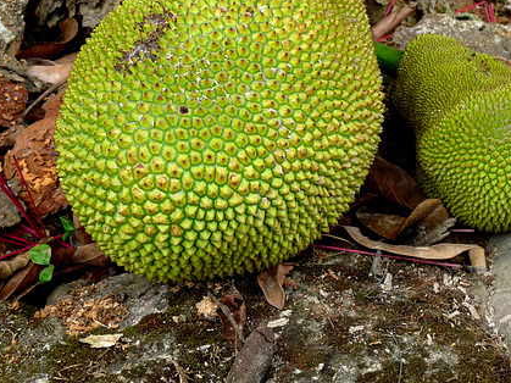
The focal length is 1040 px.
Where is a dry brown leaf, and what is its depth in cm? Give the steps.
Pixel: (421, 250)
Edges: (343, 227), (484, 259)
Size in pixels = √((484 − 343)² + (259 − 227)²) = 145 px
Actual size ≈ 14.7 cm
Depth = focal length × actual size / size in pixels = 1040 × 14.7 / 145 = 105.4 cm
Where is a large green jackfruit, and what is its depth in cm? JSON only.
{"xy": [223, 116], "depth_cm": 91.7}
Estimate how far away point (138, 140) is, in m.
0.901
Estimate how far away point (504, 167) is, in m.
1.029
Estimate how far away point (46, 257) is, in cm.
101.0
